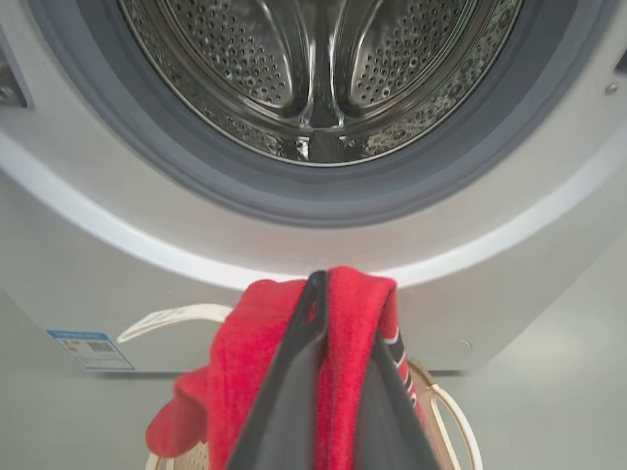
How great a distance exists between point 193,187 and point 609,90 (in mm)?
275

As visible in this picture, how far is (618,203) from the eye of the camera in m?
0.220

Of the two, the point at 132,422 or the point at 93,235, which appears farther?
the point at 132,422

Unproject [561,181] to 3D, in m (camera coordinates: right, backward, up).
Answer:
(0.179, -0.216, 0.039)

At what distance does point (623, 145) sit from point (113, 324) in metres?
0.472

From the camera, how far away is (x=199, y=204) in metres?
0.253

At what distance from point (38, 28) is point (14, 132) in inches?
2.94

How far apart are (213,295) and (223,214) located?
8.9 centimetres

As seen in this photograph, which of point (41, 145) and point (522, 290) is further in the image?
point (522, 290)

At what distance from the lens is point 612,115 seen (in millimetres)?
182

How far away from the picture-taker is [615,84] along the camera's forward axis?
0.170 meters

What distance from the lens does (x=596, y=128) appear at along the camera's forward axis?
189 mm

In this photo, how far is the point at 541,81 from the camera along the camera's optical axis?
0.576ft

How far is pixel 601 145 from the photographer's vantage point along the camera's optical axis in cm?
19.7

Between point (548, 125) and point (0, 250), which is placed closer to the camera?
point (548, 125)

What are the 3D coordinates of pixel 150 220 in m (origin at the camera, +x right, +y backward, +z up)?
(-0.128, -0.261, 0.011)

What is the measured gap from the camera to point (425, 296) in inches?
12.77
